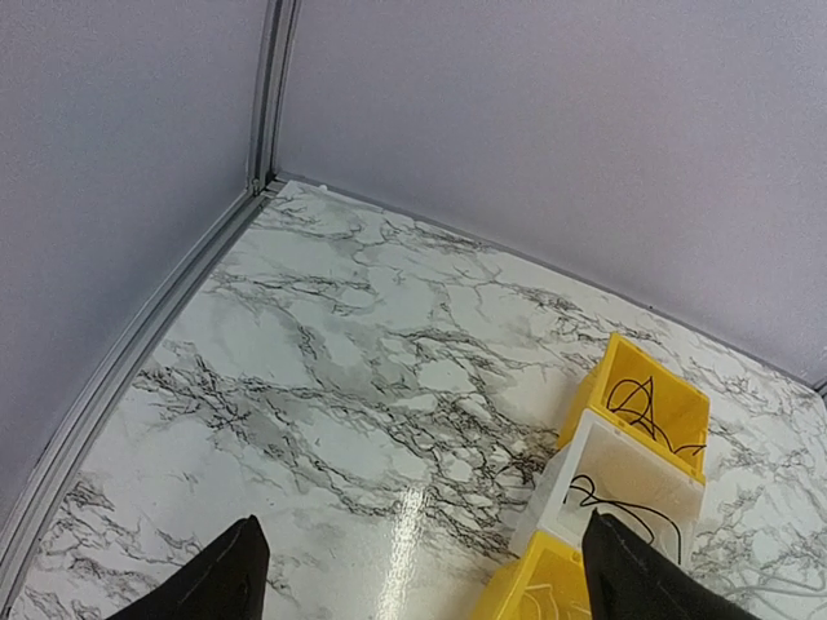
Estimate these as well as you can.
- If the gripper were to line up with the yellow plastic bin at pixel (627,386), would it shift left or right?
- In this image, the yellow plastic bin at pixel (627,386) sits on the gripper's right.
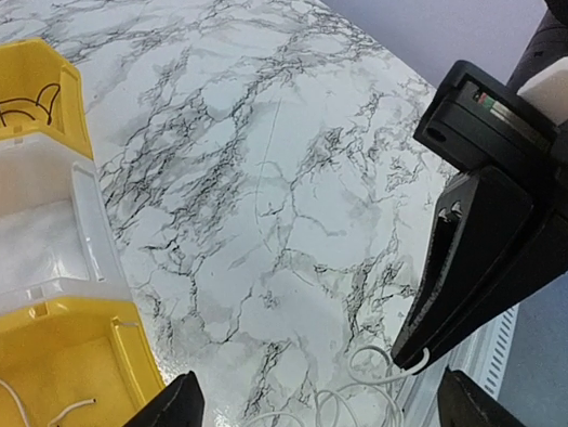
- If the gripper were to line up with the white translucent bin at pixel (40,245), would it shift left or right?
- In this image, the white translucent bin at pixel (40,245) sits on the gripper's left.
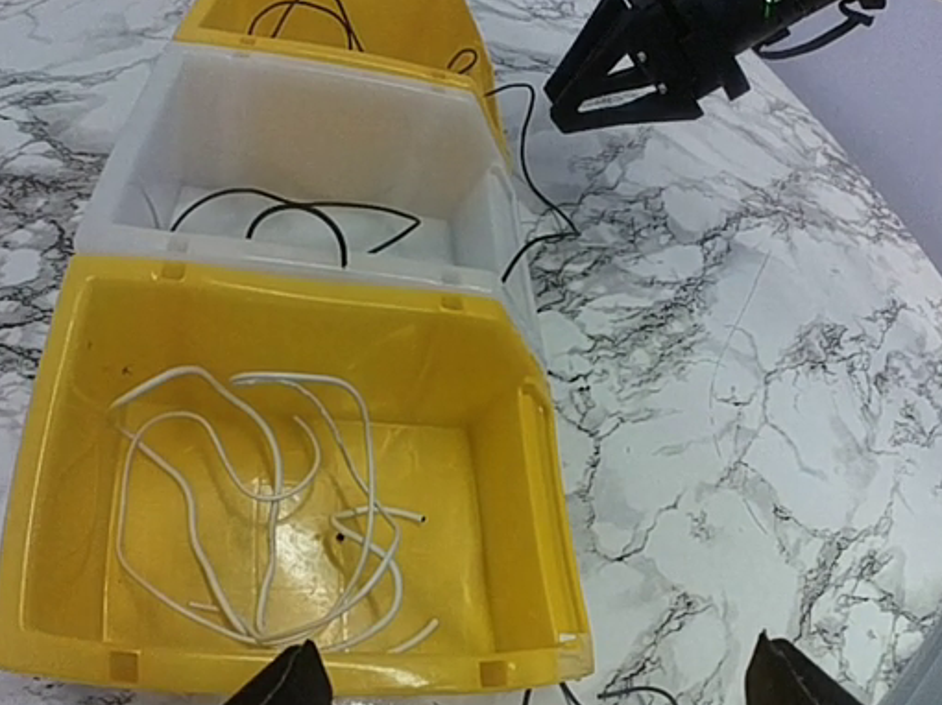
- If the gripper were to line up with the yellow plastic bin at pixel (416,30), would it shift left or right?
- In this image, the yellow plastic bin at pixel (416,30) sits on the gripper's left.
